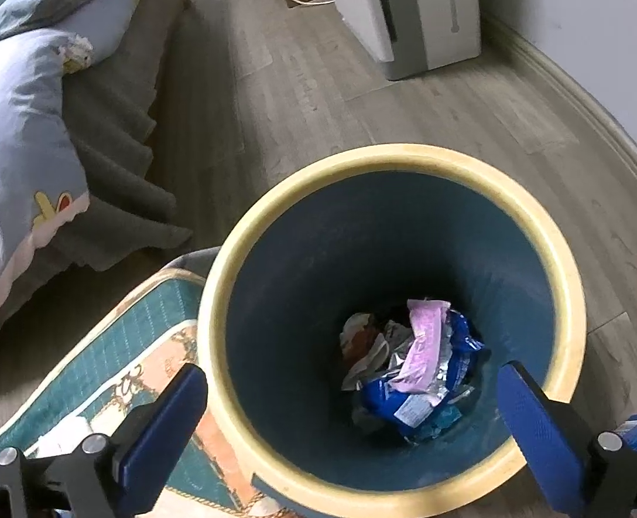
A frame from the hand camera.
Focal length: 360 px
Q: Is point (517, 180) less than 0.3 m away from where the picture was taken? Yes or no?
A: no
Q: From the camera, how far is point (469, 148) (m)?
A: around 0.558 m
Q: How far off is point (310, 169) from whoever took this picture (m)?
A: around 0.279 m
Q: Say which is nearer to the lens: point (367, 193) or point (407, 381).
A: point (367, 193)
